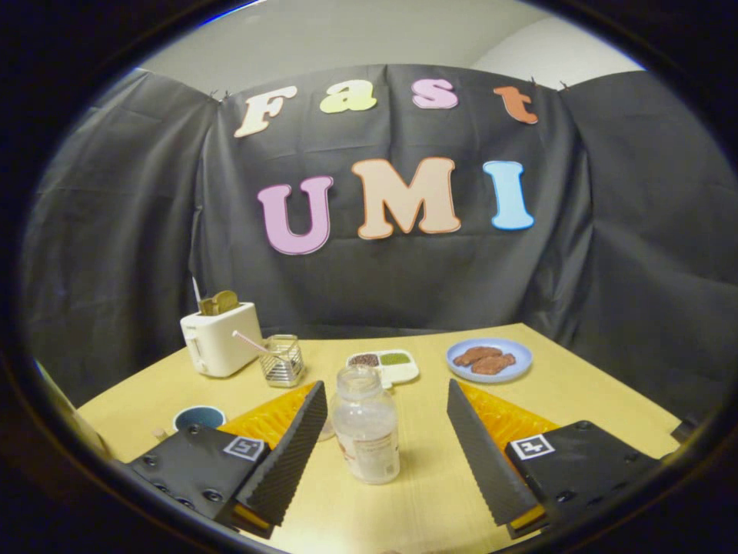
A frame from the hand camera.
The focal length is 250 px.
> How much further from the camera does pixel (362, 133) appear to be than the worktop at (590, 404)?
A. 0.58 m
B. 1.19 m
A
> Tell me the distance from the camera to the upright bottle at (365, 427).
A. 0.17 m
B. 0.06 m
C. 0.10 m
A
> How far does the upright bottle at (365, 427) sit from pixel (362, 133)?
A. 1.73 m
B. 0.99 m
B
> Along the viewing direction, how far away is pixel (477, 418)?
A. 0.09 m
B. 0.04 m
A
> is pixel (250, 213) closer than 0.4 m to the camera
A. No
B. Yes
A
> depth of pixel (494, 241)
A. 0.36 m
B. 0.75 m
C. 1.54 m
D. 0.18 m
B
